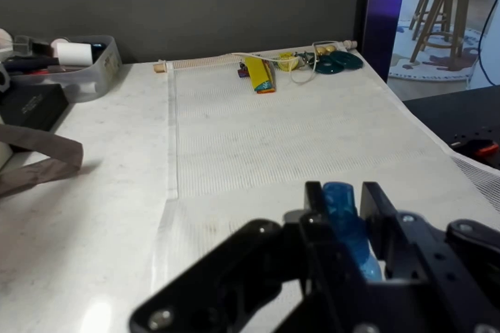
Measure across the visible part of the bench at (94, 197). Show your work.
True size ≈ 15.3 cm
Endpoints: (5, 197), (165, 197)
Apparent size = 165 - 5 = 160 px
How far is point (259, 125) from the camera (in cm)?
41.6
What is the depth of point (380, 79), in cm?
50.8
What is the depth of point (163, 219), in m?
0.299
